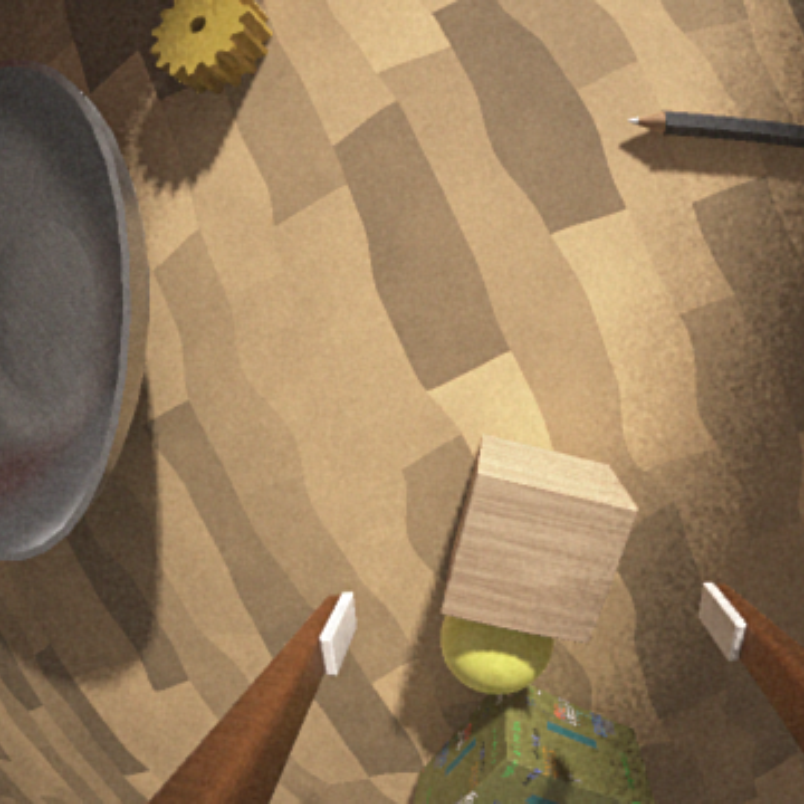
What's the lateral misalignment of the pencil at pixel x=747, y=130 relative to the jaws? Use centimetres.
8.1 cm to the right.
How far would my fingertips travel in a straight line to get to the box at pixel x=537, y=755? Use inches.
About 3.8 in.
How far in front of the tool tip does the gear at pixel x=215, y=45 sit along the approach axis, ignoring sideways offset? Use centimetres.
6.1 cm in the pointing direction.
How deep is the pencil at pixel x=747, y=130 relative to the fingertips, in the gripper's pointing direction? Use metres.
I'd say 0.071 m.
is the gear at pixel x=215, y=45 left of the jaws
yep
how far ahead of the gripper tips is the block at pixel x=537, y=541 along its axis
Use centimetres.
3.8 cm more.
